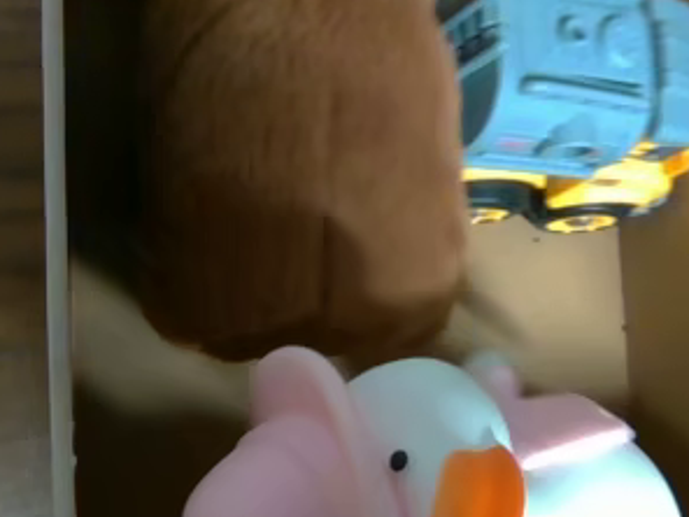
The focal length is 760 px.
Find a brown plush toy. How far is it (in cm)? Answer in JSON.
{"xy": [301, 222], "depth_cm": 14.8}
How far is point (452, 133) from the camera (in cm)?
15.6
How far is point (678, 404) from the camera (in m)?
0.242
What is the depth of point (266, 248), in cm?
15.0
